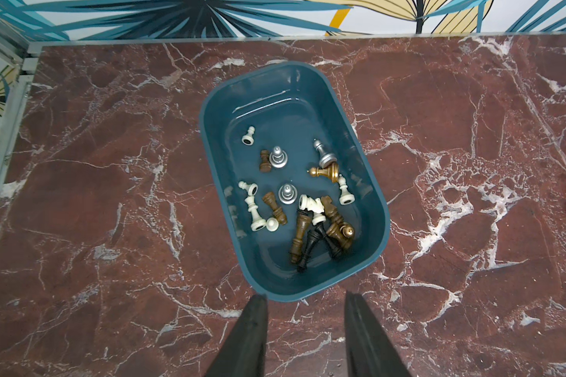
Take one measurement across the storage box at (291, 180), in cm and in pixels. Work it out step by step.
Real span: about 24.8 cm
Endpoints: (247, 73), (334, 284)
Apparent span = sqrt((334 - 247)^2 + (284 - 73)^2) = 228 px
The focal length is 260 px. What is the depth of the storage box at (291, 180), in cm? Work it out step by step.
Distance = focal length * real span / apparent span = 260 * 24.8 / 228 = 28.3 cm
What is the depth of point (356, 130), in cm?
38.2
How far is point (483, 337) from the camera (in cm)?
31.0
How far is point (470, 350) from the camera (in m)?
0.305
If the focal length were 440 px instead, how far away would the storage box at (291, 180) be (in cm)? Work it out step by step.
Distance = focal length * real span / apparent span = 440 * 24.8 / 228 = 47.9 cm
